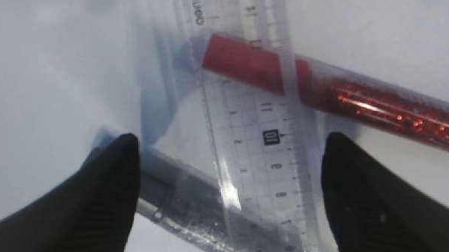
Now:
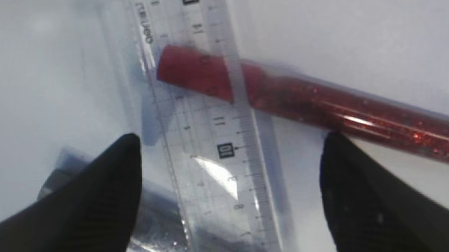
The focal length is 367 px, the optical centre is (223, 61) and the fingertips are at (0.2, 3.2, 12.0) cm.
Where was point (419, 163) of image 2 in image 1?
out of view
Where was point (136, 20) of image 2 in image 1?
[188, 0]
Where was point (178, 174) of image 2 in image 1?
[221, 158]
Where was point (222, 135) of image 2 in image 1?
[268, 121]
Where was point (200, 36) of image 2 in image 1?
[253, 19]
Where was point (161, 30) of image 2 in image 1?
[213, 12]
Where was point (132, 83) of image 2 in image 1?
[178, 65]
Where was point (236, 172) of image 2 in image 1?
[280, 160]
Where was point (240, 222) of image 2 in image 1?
[281, 210]
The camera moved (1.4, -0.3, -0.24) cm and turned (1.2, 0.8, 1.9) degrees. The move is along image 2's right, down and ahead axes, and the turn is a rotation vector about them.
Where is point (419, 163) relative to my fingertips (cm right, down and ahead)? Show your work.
In image 1: out of view, so can't triangulate
Depth by eye ≈ 12.8 cm
Right of the camera = (x - centre x) × depth / focal length = (419 - 223) × 12.8 / 367 = 6.8 cm
Down from the camera = (y - centre y) × depth / focal length = (163 - 61) × 12.8 / 367 = 3.6 cm
Offset = (right, down, depth) - fingertips = (6.8, 3.6, 12.8) - (0.2, 3.2, 12.0) = (6.6, 0.4, 0.8) cm
Would the fingertips close on that exact spot? no
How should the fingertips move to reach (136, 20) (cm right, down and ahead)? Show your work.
In image 1: (188, 0)
Lens distortion: small
Corrected for the turn = (188, 0) rotated by (-1.2, -0.8, -1.9) degrees = (181, 9)
Parallax in x = 181 - 136 = 45 px
Pixels from centre = 181 - 223 = -42 px
Depth = (focal length × move right - pixels from centre × move ahead) / parallax = (367 × 1.4 - (-42) × (-0.24)) / 45 = (513.8 - 10.08) / 45 = 503.72 / 45 = 11.2 cm
Right of the camera = (x - centre x) × depth / focal length = (136 - 223) × 11.2 / 367 = -2.7 cm
Down from the camera = (y - centre y) × depth / focal length = (20 - 61) × 11.2 / 367 = -1.3 cm
Offset = (right, down, depth) - fingertips = (-2.7, -1.3, 11.2) - (0.2, 3.2, 12.0) = (-2.9, -4.5, -0.8) cm
Would the fingertips close on that exact spot? no
